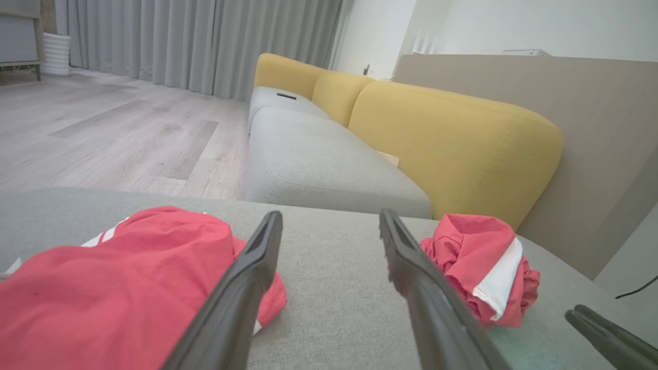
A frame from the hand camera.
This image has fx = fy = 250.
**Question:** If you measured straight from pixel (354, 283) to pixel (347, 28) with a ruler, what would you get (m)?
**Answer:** 3.29

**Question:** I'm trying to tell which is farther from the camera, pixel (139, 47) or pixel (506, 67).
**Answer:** pixel (139, 47)

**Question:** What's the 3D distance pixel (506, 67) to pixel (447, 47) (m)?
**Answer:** 0.88

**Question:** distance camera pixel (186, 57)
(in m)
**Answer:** 2.98

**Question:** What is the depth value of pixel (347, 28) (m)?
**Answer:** 2.86

